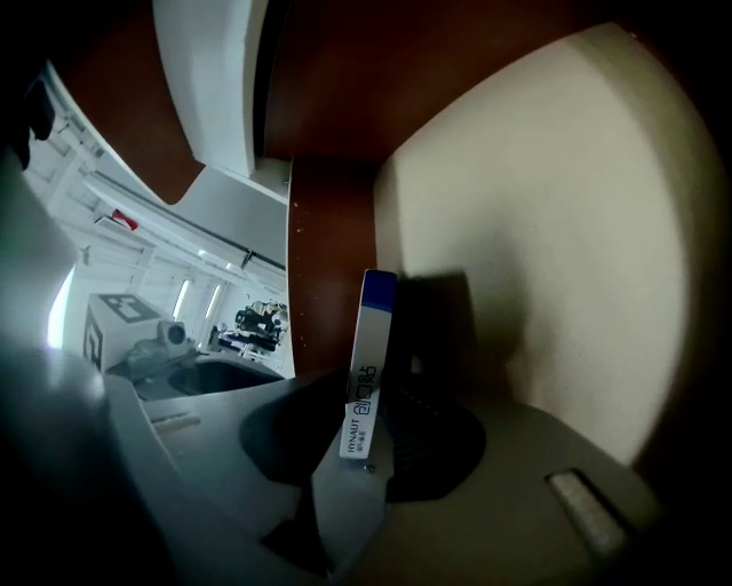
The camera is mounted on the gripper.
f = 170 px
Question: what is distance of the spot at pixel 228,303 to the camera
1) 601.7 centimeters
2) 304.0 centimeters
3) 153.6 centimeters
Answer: 2

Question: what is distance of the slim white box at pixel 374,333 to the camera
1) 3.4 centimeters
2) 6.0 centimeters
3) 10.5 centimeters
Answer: 3

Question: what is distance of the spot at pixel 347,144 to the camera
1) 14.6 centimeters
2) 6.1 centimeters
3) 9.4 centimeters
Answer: 1

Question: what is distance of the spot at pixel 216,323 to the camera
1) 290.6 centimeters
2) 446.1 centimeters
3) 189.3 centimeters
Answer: 1

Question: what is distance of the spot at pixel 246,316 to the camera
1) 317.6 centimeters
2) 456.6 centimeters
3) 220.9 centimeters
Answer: 1

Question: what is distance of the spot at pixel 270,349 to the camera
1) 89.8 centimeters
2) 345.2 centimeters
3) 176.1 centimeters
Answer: 2

